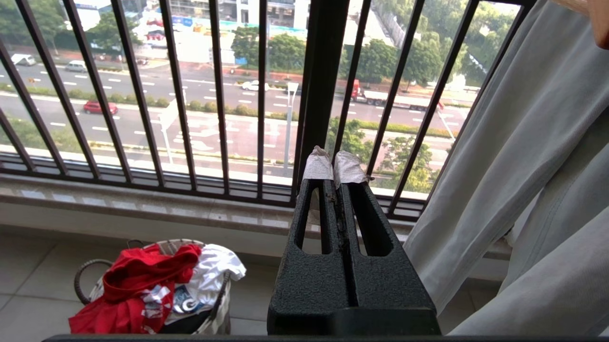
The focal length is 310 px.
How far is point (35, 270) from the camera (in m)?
1.252
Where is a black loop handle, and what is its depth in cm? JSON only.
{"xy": [85, 300], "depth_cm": 85.3}
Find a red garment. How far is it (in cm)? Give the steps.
Location: (127, 311)
Edge pixels: (109, 269), (167, 314)
Apparent size = sqrt((167 - 109)^2 + (314 - 269)^2) = 73 px
True size: about 20.1 cm
Depth = focal length * true size / apparent size = 310 * 20.1 / 73 = 85.4 cm
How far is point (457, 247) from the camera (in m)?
0.587
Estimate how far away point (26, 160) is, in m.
1.185
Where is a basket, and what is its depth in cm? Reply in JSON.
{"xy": [216, 324], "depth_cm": 88.1}
